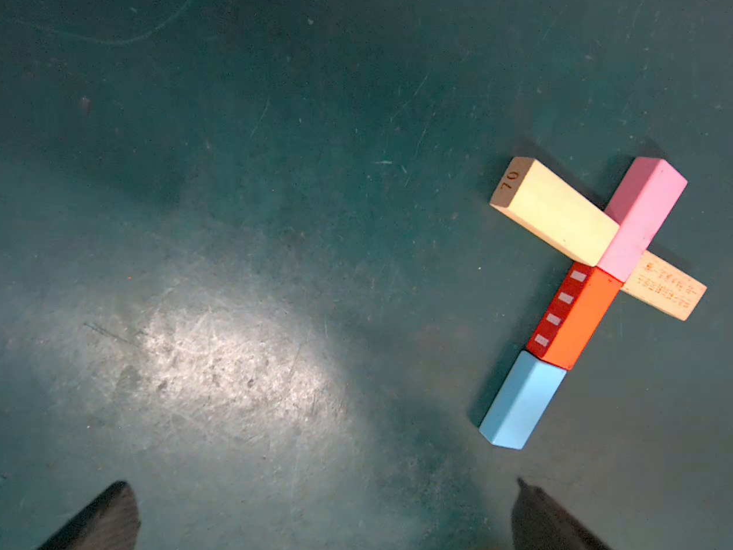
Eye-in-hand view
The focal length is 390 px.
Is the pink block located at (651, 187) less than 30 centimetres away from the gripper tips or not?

yes

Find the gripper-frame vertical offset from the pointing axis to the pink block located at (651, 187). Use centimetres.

4.2 centimetres up

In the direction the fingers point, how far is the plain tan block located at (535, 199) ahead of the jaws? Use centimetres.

12.3 centimetres

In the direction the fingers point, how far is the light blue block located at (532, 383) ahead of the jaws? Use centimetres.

11.9 centimetres

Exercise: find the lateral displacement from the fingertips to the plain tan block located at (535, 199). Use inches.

4.0 inches to the right

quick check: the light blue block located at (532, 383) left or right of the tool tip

right

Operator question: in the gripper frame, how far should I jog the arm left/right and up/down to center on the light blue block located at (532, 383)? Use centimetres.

12.2 centimetres to the right / 6.0 centimetres down

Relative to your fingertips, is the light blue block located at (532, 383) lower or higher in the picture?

higher

